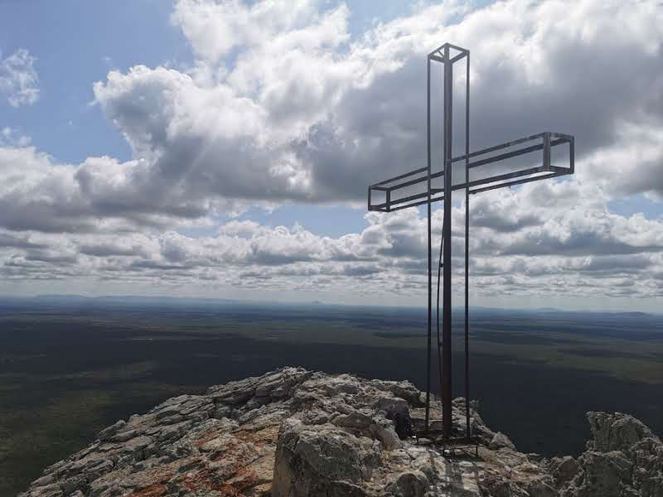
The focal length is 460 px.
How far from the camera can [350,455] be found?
12.5 metres

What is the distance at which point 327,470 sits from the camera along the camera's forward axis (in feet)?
39.3

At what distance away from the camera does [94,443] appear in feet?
118

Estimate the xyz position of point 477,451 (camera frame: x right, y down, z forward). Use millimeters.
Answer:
(5128, 7132, 16078)

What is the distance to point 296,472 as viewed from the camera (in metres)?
12.1

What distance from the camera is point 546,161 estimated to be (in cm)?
1280

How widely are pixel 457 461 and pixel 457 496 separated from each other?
2.49m

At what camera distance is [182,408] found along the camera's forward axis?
123ft

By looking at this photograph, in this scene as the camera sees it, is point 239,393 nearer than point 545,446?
Yes

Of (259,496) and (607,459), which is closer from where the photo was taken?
(259,496)

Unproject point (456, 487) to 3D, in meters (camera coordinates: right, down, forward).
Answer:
(3.34, 6.39, 12.27)

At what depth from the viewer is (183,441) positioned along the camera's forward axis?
2270cm

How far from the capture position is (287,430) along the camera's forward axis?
43.2ft

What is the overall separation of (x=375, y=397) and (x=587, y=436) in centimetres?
7009

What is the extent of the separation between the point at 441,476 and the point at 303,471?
3.91m

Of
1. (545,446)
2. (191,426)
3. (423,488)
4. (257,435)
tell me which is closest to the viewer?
(423,488)

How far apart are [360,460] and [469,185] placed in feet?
31.0

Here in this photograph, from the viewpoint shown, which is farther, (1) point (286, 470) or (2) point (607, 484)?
(2) point (607, 484)

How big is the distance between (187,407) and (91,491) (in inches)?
590

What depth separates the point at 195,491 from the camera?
14141mm

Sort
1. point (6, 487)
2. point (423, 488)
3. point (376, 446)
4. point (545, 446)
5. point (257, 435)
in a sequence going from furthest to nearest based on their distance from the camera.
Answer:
1. point (545, 446)
2. point (6, 487)
3. point (257, 435)
4. point (376, 446)
5. point (423, 488)

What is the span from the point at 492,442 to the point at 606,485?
5785mm

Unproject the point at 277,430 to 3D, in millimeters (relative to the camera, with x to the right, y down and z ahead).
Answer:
(-2341, 7846, 19781)
